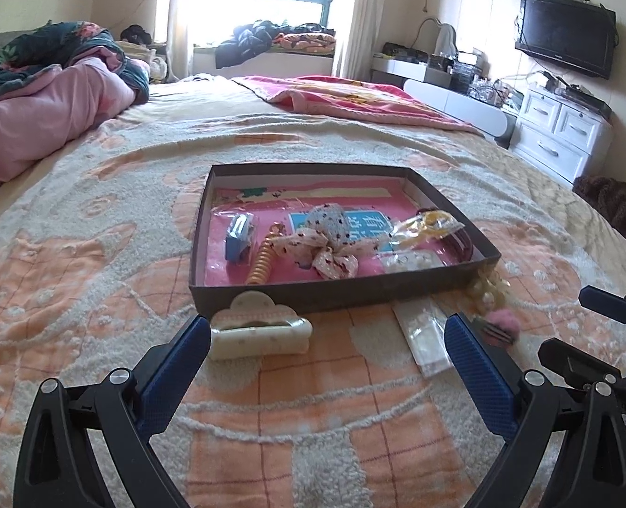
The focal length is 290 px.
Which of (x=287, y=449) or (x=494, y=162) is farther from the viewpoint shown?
(x=494, y=162)

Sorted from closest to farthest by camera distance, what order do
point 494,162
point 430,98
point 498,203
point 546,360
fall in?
point 546,360, point 498,203, point 494,162, point 430,98

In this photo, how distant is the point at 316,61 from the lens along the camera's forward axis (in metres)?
2.402

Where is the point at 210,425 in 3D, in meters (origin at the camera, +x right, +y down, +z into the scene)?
(-0.063, 0.104, 0.145)

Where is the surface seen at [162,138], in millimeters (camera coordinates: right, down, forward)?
(-335, -249, 538)

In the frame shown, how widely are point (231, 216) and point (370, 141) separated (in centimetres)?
43.3

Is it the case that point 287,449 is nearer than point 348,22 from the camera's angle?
Yes

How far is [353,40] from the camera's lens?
222.0 centimetres

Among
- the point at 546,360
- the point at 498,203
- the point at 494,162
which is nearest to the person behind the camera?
the point at 546,360

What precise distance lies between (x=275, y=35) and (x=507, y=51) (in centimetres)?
212.0

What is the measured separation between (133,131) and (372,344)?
2.410 feet

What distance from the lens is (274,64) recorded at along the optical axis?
2.308m

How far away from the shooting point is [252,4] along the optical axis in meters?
2.150

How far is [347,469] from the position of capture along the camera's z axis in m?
0.131

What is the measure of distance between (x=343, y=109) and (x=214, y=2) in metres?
2.663

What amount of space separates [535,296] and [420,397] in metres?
0.212

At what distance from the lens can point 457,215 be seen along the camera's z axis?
1.082 ft

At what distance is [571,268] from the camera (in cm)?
31.2

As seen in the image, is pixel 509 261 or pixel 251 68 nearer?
pixel 509 261

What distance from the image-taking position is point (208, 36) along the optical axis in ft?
6.933

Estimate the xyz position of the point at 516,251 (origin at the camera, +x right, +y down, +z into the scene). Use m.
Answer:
(0.288, 0.001, 0.335)

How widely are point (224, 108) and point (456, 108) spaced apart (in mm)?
1669

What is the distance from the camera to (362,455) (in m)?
0.139
